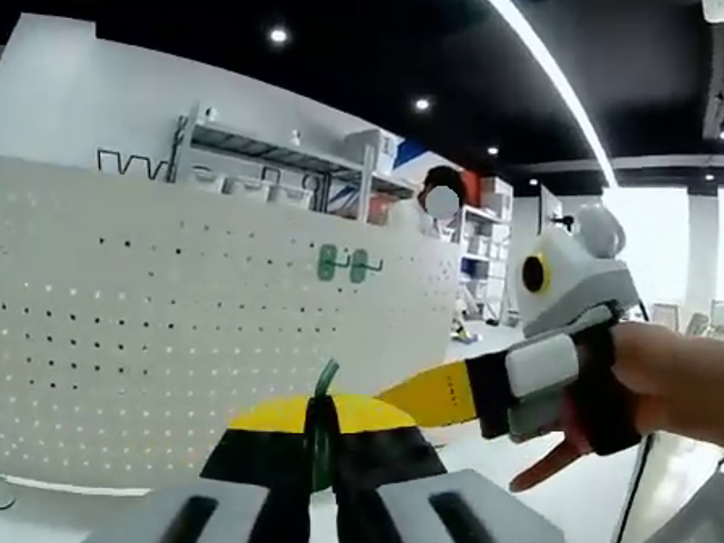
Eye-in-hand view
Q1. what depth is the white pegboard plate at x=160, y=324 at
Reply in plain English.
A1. Measured from the camera, the white pegboard plate at x=160, y=324 is 29.5 centimetres away.

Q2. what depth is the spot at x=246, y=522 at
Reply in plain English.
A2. Measured from the camera, the spot at x=246, y=522 is 4.8 centimetres away.

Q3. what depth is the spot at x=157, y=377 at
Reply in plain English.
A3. Measured from the camera, the spot at x=157, y=377 is 29.7 centimetres away.

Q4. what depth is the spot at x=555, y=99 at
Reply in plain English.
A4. Measured from the camera, the spot at x=555, y=99 is 291.1 centimetres away.

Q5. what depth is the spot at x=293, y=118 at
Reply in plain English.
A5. Measured from the camera, the spot at x=293, y=118 is 294.8 centimetres away.

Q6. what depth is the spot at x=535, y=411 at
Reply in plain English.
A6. Measured from the camera, the spot at x=535, y=411 is 13.1 centimetres away.

